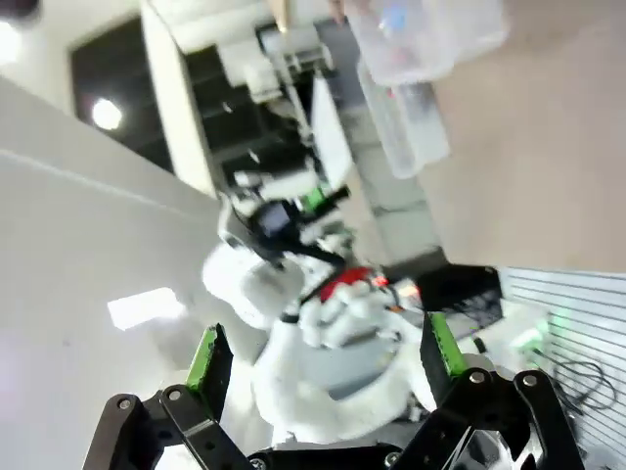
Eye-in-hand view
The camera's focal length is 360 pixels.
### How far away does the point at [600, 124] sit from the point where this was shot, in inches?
12.9 inches

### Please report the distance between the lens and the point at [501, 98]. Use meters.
0.523 meters

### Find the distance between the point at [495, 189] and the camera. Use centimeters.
64.5 centimeters

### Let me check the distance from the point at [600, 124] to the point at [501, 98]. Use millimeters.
222 millimeters

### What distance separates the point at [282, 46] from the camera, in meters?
3.160 meters

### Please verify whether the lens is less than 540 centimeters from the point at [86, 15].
yes

